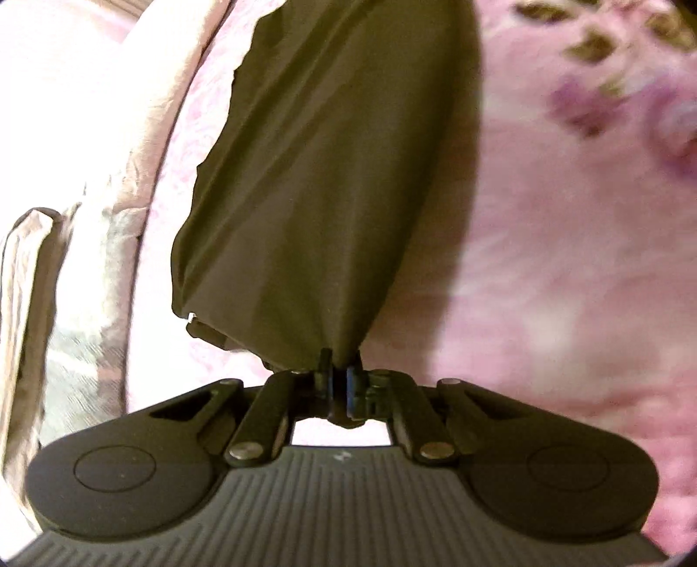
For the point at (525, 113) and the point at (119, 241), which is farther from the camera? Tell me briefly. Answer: Farther: the point at (119, 241)
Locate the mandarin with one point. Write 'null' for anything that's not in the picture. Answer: null
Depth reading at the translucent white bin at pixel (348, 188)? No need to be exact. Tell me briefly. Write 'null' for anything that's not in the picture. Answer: null
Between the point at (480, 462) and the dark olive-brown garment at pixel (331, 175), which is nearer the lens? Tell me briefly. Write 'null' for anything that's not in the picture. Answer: The point at (480, 462) is the nearer one.
